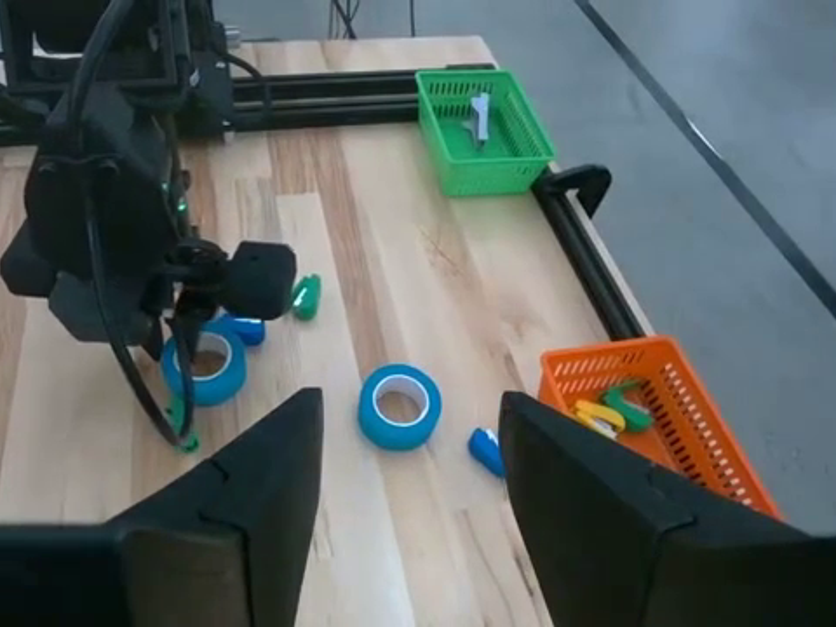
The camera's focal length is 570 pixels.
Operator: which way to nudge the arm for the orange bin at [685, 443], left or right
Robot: Right.
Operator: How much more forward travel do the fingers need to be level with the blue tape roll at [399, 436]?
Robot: 25.6 centimetres.
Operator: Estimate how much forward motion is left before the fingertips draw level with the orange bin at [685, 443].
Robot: 26.5 centimetres.
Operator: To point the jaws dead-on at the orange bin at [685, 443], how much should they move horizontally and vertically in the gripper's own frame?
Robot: 23.3 centimetres right / 18.1 centimetres down.
